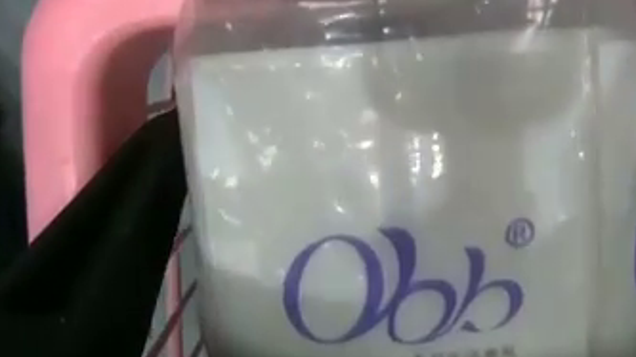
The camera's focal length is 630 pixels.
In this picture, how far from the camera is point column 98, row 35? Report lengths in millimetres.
122 mm.
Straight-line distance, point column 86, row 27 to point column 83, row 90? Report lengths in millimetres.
13 mm.
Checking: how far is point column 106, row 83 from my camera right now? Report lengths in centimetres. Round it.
13 cm.
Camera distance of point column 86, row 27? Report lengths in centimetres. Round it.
12 cm.
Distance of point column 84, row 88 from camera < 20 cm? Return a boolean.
True
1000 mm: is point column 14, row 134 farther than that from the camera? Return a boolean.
False
